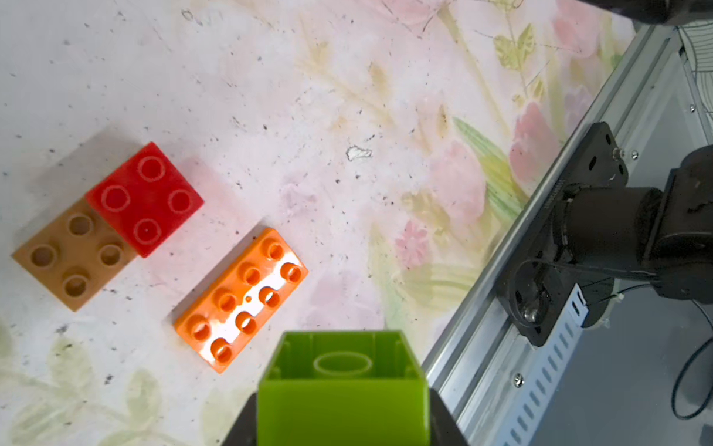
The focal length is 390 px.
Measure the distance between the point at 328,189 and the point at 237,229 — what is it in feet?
0.19

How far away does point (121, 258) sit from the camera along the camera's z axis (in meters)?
0.16

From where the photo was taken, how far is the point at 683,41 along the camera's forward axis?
479 millimetres

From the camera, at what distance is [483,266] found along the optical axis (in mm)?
310

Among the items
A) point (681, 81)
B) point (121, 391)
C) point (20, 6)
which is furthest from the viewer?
point (681, 81)

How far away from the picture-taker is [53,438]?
0.17m

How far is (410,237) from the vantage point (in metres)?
0.27

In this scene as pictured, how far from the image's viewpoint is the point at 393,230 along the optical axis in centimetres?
26.0

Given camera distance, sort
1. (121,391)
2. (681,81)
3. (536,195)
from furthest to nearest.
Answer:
1. (681,81)
2. (536,195)
3. (121,391)

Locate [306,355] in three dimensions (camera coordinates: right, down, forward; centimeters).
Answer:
(-1.2, 3.0, 9.9)

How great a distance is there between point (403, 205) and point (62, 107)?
0.19 metres

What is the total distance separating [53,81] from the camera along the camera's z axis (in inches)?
6.12

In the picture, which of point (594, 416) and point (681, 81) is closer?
point (594, 416)

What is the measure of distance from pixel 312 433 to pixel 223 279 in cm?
13.3

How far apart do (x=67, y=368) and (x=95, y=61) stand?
0.12 metres

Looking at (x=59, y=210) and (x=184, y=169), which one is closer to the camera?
(x=59, y=210)

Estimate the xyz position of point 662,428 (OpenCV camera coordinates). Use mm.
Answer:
(345, 215, 480)

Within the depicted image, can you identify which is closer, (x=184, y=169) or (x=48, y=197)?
(x=48, y=197)

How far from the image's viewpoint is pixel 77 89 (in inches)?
6.31

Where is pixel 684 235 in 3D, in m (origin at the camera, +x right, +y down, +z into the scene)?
(0.197, 0.006, 0.247)

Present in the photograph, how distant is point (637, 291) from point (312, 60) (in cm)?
41.6

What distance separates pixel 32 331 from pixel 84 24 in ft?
0.40

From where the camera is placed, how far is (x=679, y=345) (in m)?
0.50
